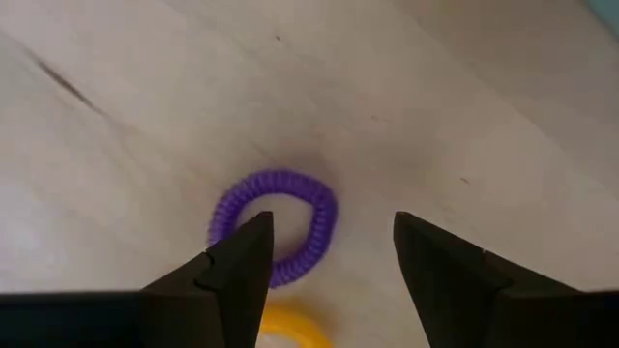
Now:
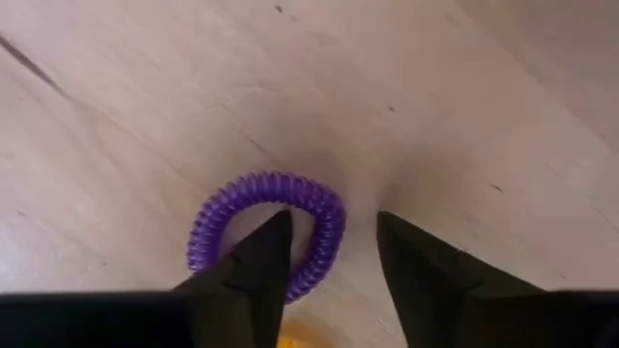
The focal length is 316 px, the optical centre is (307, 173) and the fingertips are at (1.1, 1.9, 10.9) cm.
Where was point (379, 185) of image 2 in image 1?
[365, 179]
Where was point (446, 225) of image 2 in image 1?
[427, 213]
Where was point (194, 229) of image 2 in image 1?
[214, 216]
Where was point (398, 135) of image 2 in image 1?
[379, 139]
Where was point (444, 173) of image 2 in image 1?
[418, 169]
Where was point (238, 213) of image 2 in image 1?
[248, 202]
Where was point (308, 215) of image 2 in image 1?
[306, 204]
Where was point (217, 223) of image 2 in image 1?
[231, 211]
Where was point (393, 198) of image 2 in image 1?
[376, 190]
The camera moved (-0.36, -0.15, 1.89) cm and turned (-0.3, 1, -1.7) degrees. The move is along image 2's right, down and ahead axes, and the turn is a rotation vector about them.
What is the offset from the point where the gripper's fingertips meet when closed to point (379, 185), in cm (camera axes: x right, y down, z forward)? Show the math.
In image 1: (365, 179)
Lens distortion: small
Corrected for the turn = (365, 179) rotated by (0.3, -1, 1.7) degrees = (359, 179)
Parallax in x = 359 - 379 = -20 px
Pixels from centre = 359 - 307 = 52 px
Depth = (focal length * move right - pixels from centre * move ahead) / parallax = (316 * (-0.36) - 52 * 1.89) / (-20) = (-113.76 - 98.28) / (-20) = -212.04 / (-20) = 10.6 cm
Right of the camera = (x - centre x) * depth / focal length = (379 - 307) * 10.6 / 316 = 2.4 cm
Down from the camera = (y - centre y) * depth / focal length = (185 - 173) * 10.6 / 316 = 0.4 cm
From the fingertips = (right, down, depth) - fingertips = (2.4, 0.4, 10.6) - (1.1, 1.9, 10.9) = (1.3, -1.5, -0.3) cm
Between the fingers? maybe
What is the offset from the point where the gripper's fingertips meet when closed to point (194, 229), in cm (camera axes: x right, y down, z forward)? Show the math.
In image 1: (214, 216)
Lens distortion: small, but the shift is too small to rely on once the turn is undone
Depth: about 9.9 cm
Right of the camera = (x - centre x) * depth / focal length = (194 - 307) * 9.9 / 316 = -3.5 cm
Down from the camera = (y - centre y) * depth / focal length = (229 - 173) * 9.9 / 316 = 1.8 cm
From the fingertips = (right, down, depth) - fingertips = (-3.5, 1.8, 9.9) - (1.1, 1.9, 10.9) = (-4.6, -0.1, -1.0) cm
Between the fingers? maybe
